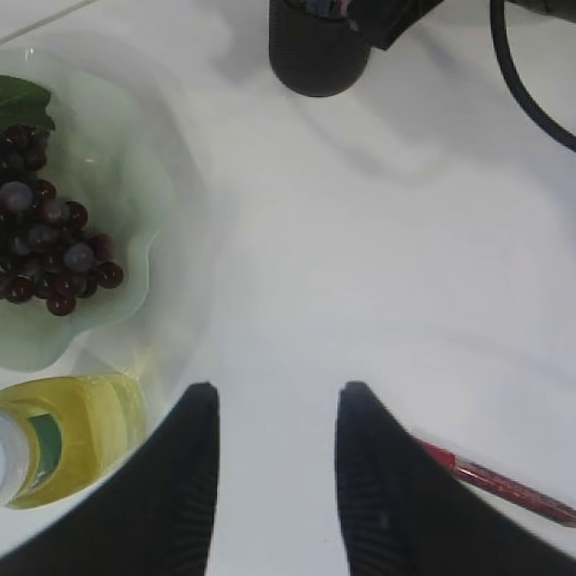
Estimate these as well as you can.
<question>What's the distance from my viewpoint to the red pen located at (501, 484)?
1. 41.0cm 2. 19.7cm</question>
<answer>1.</answer>
<question>what move, relative to the hand itself, reaches the pen holder located at (317, 54)
1. right 3.0cm; down 6.4cm; forward 33.5cm 2. left 3.0cm; down 6.4cm; forward 33.5cm 3. left 3.0cm; up 6.4cm; forward 33.5cm 4. right 3.0cm; up 6.4cm; forward 33.5cm</question>
<answer>4.</answer>
<question>In order to align with the red pen located at (501, 484), should the arm translate left or right?
1. left 2. right</question>
<answer>2.</answer>
<question>Robot, how far forward along the gripper's axis is the plate located at (141, 157) from your fingertips?
1. 68.2cm 2. 31.2cm 3. 14.3cm 4. 148.9cm</question>
<answer>2.</answer>
<question>Find the gripper-frame vertical offset from the pointing axis to the red pen located at (501, 484).
1. up 21.3cm 2. down 21.3cm</question>
<answer>2.</answer>
<question>do i go right to grab the plate located at (141, 157)?
1. No 2. Yes</question>
<answer>1.</answer>
